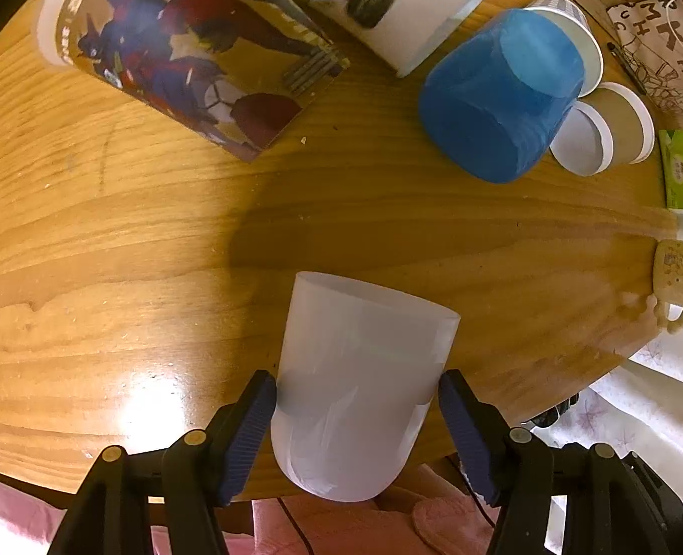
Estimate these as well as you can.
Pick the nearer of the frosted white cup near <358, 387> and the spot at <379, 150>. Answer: The frosted white cup near <358, 387>
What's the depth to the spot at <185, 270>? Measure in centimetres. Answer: About 13.3 centimetres
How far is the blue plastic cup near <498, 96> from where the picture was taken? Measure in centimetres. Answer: About 10.2 centimetres
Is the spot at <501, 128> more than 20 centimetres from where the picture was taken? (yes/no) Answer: No
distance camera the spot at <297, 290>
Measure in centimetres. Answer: About 10.7 centimetres
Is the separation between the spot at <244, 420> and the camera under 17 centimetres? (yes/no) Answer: Yes
